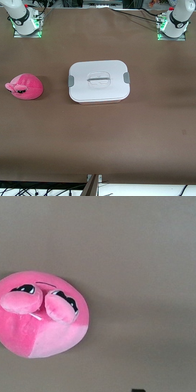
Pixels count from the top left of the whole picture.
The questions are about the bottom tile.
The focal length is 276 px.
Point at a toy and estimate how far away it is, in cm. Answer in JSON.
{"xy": [38, 323], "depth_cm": 42.6}
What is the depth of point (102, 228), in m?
0.54
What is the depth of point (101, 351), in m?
0.59
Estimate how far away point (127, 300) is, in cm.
57.0
